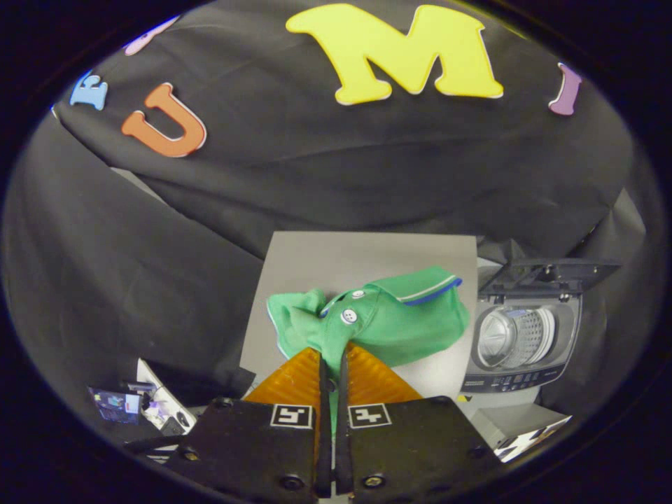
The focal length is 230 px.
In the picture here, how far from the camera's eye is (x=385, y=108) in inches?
15.33

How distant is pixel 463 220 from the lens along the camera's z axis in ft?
2.629

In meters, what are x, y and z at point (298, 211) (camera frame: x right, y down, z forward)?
(-0.147, -0.181, 0.865)

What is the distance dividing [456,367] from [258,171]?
0.756 metres

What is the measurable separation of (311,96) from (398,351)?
0.526 m

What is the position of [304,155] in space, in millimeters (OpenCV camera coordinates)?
(-87, -311, 577)

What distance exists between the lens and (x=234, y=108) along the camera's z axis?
1.276 feet

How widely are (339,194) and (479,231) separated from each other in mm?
649

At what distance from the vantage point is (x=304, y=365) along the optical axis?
108mm

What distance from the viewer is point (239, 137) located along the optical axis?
1.624 ft

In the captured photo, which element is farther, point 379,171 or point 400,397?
point 379,171

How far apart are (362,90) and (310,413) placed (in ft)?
1.748

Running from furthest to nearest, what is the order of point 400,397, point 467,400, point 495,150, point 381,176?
point 381,176
point 495,150
point 467,400
point 400,397

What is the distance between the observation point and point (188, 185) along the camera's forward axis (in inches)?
27.78

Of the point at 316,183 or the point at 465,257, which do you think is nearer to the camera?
the point at 465,257

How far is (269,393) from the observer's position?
0.262 ft

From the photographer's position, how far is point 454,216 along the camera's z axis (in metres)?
0.789

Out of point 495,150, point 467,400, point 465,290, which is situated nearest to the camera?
point 465,290

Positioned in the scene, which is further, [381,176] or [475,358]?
[381,176]

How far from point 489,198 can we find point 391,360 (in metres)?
0.789

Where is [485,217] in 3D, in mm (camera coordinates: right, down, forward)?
(607, -164, 760)

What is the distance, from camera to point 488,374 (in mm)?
380

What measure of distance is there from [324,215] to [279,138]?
42.3 cm
